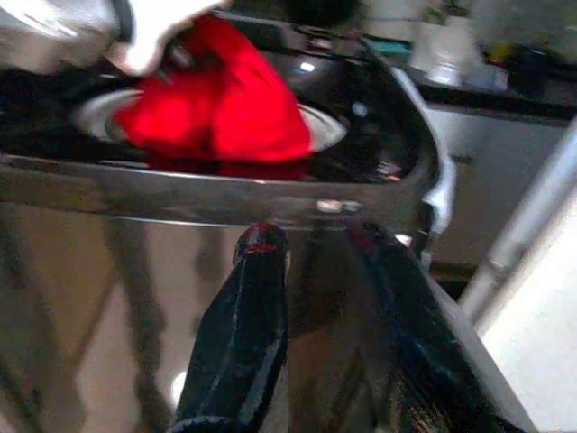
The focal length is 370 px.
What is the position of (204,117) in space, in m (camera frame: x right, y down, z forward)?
(-0.084, -0.094, 0.364)

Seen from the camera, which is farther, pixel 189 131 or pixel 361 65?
pixel 361 65

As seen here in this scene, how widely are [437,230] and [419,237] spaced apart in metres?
0.025

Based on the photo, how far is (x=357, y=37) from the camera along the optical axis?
1.949ft

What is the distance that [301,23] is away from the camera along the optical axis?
1.939 feet

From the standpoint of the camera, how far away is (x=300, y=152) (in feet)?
1.291

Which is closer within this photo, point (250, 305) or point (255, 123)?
point (250, 305)

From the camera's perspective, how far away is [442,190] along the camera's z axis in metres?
0.371

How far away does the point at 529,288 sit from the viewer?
33.3 centimetres

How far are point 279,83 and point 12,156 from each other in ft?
0.782

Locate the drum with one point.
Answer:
(325, 130)

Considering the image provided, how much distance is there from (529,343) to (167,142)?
39.3 cm

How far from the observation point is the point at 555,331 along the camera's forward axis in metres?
0.313

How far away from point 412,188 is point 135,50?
0.253 m

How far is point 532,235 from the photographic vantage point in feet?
1.084

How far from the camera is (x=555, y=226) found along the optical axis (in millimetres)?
313

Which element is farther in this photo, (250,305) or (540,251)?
(540,251)

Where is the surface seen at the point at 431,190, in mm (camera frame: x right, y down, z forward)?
(141, -21, 362)
